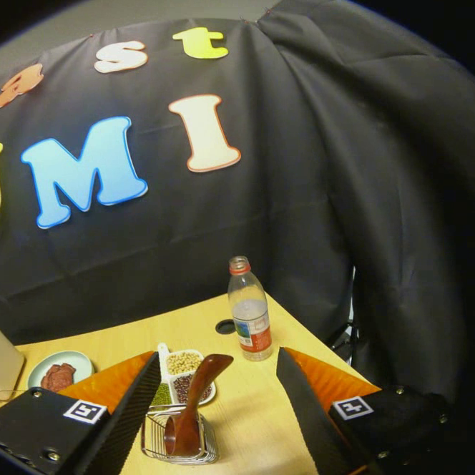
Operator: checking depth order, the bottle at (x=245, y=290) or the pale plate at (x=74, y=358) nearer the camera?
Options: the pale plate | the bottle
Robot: the bottle
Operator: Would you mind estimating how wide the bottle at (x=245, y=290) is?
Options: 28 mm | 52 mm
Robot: 52 mm
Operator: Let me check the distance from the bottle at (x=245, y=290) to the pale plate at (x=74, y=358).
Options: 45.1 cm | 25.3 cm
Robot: 45.1 cm
